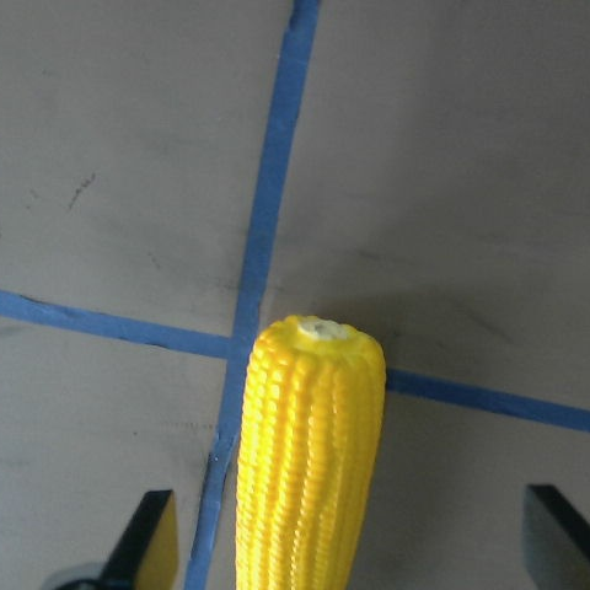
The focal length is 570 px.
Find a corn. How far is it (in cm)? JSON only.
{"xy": [315, 384], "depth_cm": 19.2}
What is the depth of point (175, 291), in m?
0.23
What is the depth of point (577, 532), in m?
0.12
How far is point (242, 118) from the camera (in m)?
0.20
